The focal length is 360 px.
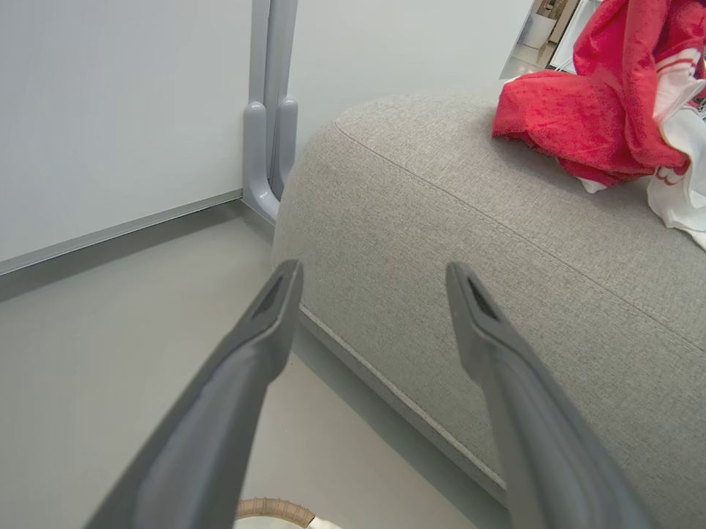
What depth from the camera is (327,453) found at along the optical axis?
0.44 m

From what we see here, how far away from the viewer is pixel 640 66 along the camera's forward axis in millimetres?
241

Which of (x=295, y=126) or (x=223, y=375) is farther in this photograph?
(x=295, y=126)

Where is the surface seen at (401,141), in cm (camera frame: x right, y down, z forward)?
(4.7, -11.5, 33.3)

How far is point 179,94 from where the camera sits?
48.1 cm

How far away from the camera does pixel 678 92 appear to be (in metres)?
0.24

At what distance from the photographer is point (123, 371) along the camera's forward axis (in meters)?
0.46

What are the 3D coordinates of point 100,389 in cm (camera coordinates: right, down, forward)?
(-30.2, 15.0, 43.5)

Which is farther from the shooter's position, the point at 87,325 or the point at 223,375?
the point at 87,325

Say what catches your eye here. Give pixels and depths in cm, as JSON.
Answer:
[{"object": "big grey woven upholstered seat", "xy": [554, 309], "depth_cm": 25.8}]

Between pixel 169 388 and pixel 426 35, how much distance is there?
33.70 inches

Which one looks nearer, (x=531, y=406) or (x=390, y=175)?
(x=531, y=406)

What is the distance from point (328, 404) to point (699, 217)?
44.0cm

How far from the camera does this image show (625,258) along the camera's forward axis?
0.845 ft

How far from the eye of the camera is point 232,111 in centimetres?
55.7

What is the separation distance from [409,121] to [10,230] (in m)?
0.48

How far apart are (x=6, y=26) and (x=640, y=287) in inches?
23.06

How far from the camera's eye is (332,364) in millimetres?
531
